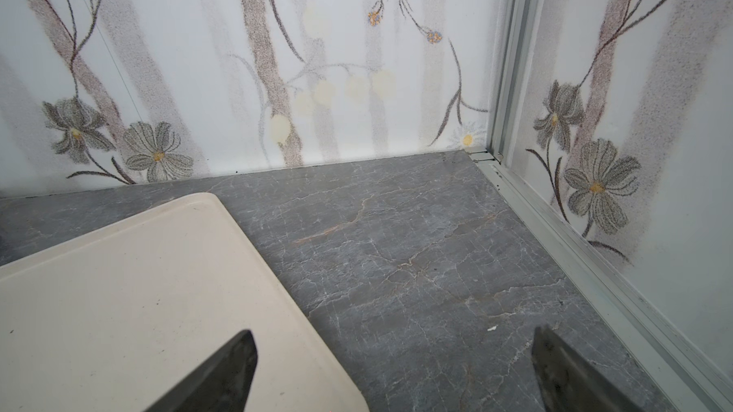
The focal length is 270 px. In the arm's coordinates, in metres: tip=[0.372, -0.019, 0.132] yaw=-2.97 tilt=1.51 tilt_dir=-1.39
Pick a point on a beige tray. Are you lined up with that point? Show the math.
Beige tray: pixel (117, 307)
Where the gripper would land if lowered straight down: below the picture
Gap right in the picture ~ -0.268 m
Gap up in the picture ~ 0.113 m
Picture right, in the arm's axes = (cos(yaw), sin(yaw)) = (cos(-2.97), sin(-2.97)) = (-0.985, -0.171)
Picture up, in the arm's axes = (-sin(yaw), cos(yaw)) = (0.171, -0.985)
Move = gap right * picture right + gap up * picture up = -0.268 * (-0.985, -0.171) + 0.113 * (0.171, -0.985) = (0.283, -0.065) m
Target = tip + move = (0.372, -0.019) + (0.283, -0.065) = (0.655, -0.084) m
Length of the move = sqrt(0.283**2 + (-0.065)**2) = 0.290 m
Lined up (within 0.02 m)? 0.290 >= 0.02, so no
